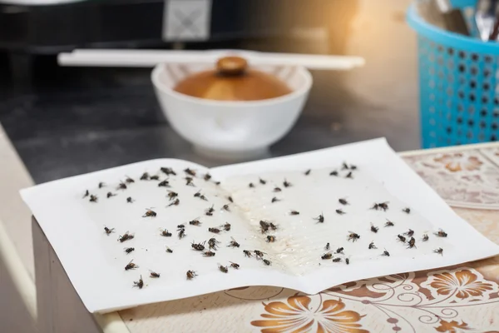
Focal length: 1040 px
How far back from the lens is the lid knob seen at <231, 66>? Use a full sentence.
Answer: From the viewpoint of this photo, the lid knob seen at <231, 66> is 80.0 centimetres away.
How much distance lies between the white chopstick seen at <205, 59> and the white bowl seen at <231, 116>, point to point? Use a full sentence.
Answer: From the white chopstick seen at <205, 59> to the white bowl seen at <231, 116> it is 6.2 centimetres.
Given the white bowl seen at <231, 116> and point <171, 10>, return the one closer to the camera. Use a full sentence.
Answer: For the white bowl seen at <231, 116> versus point <171, 10>, closer to the camera is the white bowl seen at <231, 116>.
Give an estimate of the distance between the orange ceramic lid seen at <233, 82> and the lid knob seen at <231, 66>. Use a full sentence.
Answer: The orange ceramic lid seen at <233, 82> and the lid knob seen at <231, 66> are 1.4 centimetres apart.
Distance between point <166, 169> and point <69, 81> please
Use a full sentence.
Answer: A string stretched from point <166, 169> to point <69, 81> would measure 39.3 centimetres.
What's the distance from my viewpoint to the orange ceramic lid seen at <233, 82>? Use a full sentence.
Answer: The distance between the camera and the orange ceramic lid seen at <233, 82> comes out to 80.7 centimetres.
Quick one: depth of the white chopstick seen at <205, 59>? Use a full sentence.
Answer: Seen from the camera, the white chopstick seen at <205, 59> lies at a depth of 82.3 centimetres.
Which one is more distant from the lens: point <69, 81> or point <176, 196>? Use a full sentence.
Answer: Of point <69, 81> and point <176, 196>, the more distant from the viewpoint is point <69, 81>.
